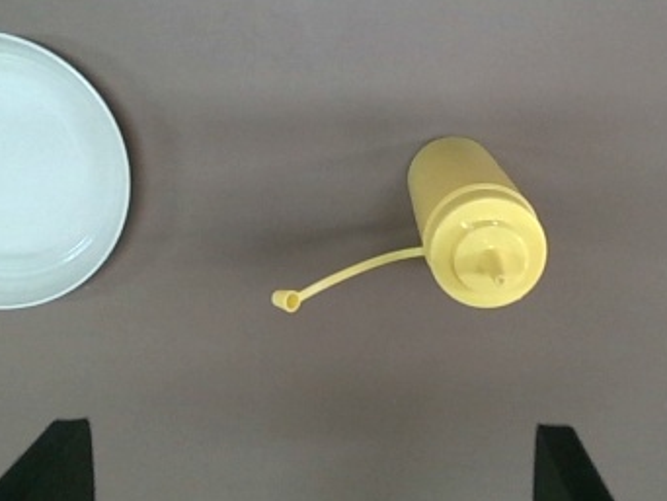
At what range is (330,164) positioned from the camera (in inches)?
21.40

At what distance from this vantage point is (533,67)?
51.6cm

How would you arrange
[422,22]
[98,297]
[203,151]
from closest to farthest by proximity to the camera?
[422,22], [203,151], [98,297]

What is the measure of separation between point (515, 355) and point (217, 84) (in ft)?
1.001

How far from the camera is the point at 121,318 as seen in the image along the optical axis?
0.589 metres

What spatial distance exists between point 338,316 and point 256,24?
225mm

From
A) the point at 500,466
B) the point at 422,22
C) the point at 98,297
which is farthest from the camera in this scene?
the point at 500,466

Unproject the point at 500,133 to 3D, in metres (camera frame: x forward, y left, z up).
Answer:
(0.533, -0.120, 0.084)

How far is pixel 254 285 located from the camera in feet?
1.891

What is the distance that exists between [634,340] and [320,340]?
243 millimetres

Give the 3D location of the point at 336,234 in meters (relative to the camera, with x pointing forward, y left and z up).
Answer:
(0.562, -0.003, 0.013)

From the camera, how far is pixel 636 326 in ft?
1.904

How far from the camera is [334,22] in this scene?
510 mm

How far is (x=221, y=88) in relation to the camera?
0.527 m

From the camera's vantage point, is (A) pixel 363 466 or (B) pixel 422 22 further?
(A) pixel 363 466

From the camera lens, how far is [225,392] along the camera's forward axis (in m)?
0.608

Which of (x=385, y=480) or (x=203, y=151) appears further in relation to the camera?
(x=385, y=480)

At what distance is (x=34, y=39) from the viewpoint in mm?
520

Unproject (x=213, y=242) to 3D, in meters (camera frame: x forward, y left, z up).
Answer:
(0.566, 0.088, 0.007)

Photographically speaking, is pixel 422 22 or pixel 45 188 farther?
pixel 45 188

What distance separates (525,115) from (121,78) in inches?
11.30

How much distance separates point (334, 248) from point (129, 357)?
0.181 m

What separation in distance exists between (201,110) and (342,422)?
0.267 metres
